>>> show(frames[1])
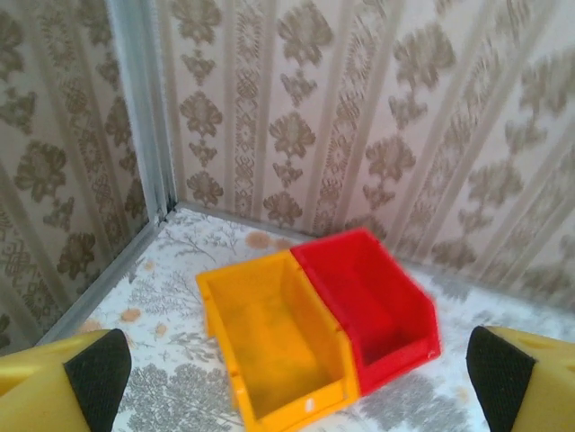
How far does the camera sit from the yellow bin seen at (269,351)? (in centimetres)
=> ~41.5 centimeters
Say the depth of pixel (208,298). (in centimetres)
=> ~37.6 centimeters
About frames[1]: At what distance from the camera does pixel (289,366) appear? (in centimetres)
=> ~40.4 centimeters
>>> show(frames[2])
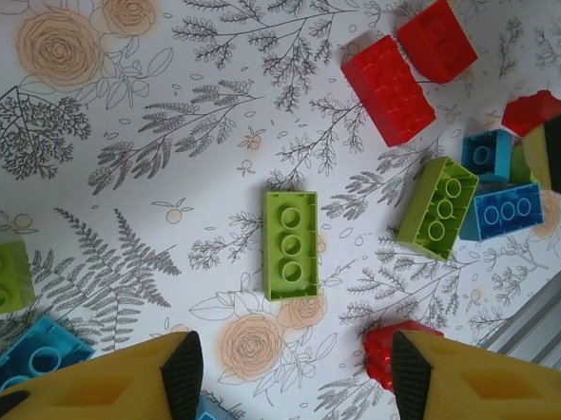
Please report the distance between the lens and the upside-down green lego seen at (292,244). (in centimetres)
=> ~22.4 centimeters
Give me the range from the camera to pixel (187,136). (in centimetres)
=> ~21.4 centimeters
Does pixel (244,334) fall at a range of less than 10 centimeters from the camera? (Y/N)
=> N
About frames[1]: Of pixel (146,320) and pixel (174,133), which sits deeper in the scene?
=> Pixel (174,133)
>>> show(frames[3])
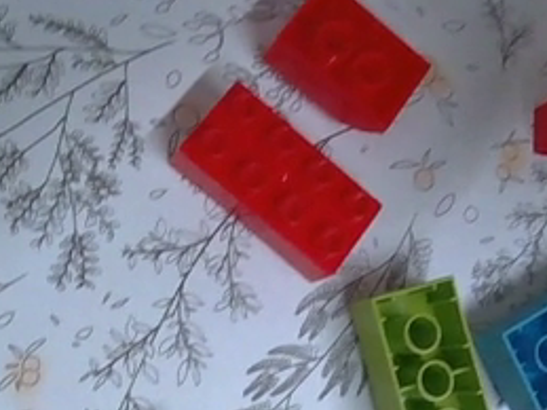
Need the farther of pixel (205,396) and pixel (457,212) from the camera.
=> Pixel (457,212)
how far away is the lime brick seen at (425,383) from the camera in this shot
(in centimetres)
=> ~27.4 centimeters
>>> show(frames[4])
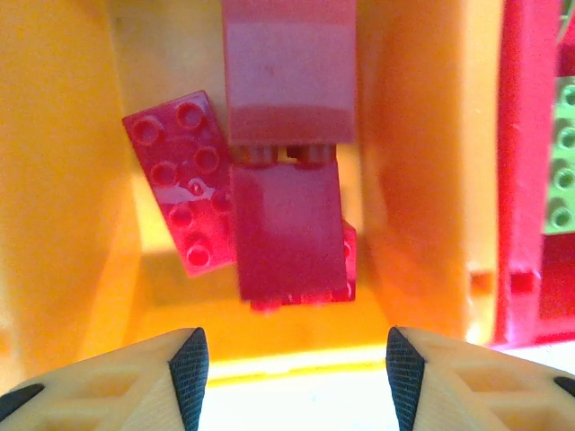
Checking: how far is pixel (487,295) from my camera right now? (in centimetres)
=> ~8.5 centimeters
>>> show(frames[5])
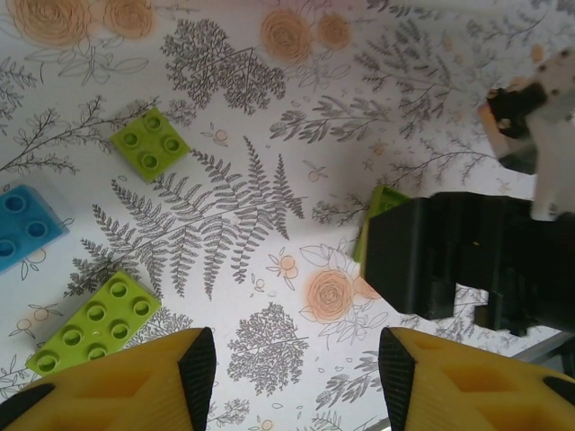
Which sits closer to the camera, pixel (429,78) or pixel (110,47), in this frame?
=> Pixel (110,47)
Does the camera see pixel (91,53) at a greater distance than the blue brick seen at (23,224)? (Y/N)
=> Y
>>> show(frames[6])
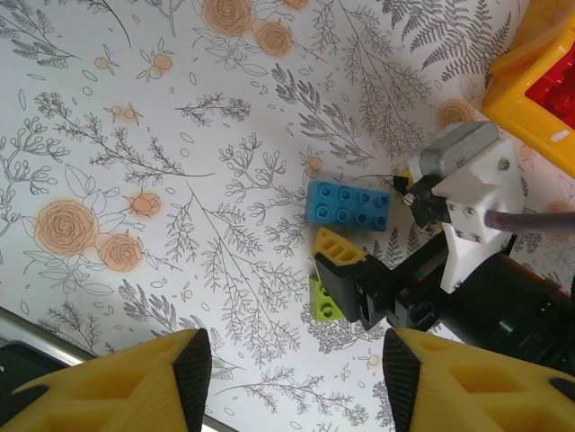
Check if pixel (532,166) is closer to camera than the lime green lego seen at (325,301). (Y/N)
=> N
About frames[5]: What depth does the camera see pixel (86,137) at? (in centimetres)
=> ~20.5 centimeters
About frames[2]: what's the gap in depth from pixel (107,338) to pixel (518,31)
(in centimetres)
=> ~9.4 centimeters
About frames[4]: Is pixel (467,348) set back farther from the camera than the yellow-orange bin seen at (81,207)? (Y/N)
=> N
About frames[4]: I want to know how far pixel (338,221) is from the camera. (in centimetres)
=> ~9.9 centimeters
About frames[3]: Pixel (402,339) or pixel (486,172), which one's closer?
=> Pixel (402,339)
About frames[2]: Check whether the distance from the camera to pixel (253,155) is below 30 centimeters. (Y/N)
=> Y
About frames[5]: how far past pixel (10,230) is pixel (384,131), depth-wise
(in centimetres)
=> ~11.4 centimeters
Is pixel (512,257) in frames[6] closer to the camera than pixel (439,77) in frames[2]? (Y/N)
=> N
